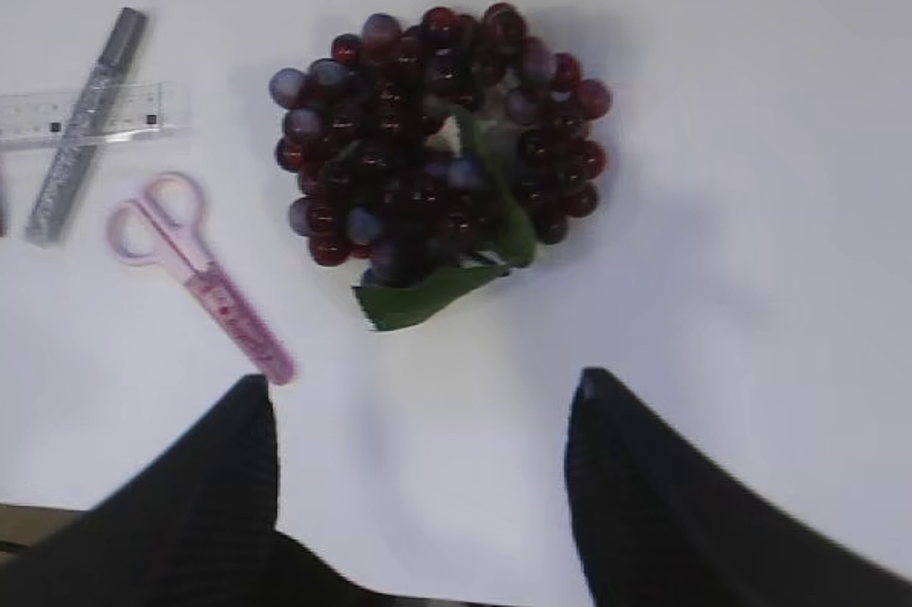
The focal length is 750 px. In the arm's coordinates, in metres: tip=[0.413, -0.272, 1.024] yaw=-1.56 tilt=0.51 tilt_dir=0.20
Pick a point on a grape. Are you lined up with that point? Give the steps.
Grape: at (288, 83)
Spot straight below the gripper: (460, 324)
Offset right in the picture ≈ -0.072 m
Offset up in the picture ≈ 0.106 m
Picture right, in the arm's axes = (cos(yaw), sin(yaw)) = (cos(-1.56), sin(-1.56)) = (0.011, -1.000)
Picture up, in the arm's axes = (-sin(yaw), cos(yaw)) = (1.000, 0.011)
Move = offset right × picture right + offset up × picture up = -0.072 × (0.011, -1.000) + 0.106 × (1.000, 0.011) = (0.105, 0.073) m
Target = tip + move = (0.413, -0.272) + (0.105, 0.073) = (0.518, -0.199) m
Distance to move = √(0.105² + 0.073²) = 0.128 m
Lined up (within 0.02 m)? 0.128 ≥ 0.02, so no
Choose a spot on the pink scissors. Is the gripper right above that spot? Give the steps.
Pink scissors: at (180, 249)
Spot straight below the gripper: (460, 324)
Offset right in the picture ≈ -0.141 m
Offset up in the picture ≈ 0.037 m
Picture right, in the arm's axes = (cos(yaw), sin(yaw)) = (cos(-1.56), sin(-1.56)) = (0.011, -1.000)
Picture up, in the arm's axes = (-sin(yaw), cos(yaw)) = (1.000, 0.011)
Move = offset right × picture right + offset up × picture up = -0.141 × (0.011, -1.000) + 0.037 × (1.000, 0.011) = (0.035, 0.141) m
Target = tip + move = (0.413, -0.272) + (0.035, 0.141) = (0.448, -0.131) m
Distance to move = √(0.035² + 0.141²) = 0.145 m
Lined up (within 0.02 m)? 0.145 ≥ 0.02, so no
